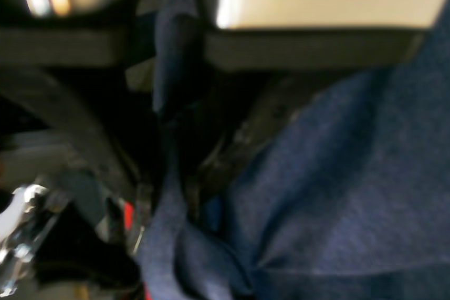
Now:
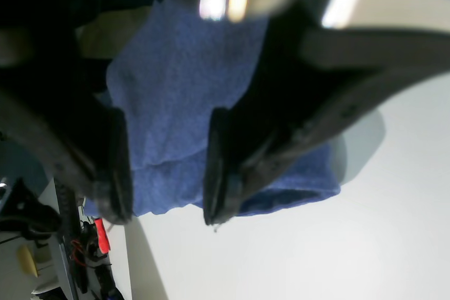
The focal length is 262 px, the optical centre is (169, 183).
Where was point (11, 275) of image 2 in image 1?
[64, 299]
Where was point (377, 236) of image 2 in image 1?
out of view
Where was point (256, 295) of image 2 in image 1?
out of view
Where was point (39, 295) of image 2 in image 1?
out of view
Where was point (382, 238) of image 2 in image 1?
out of view
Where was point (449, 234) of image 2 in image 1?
out of view
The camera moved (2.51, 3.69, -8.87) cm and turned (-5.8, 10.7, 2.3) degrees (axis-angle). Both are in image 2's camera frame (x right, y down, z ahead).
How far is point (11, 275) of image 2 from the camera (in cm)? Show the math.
Match in image 1: (64, 299)
Lens distortion: too large to triangulate
Depth by eye ≈ 276.1 cm
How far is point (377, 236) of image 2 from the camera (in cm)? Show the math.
Match in image 1: out of view, so can't triangulate
Depth by eye ≈ 18.1 cm
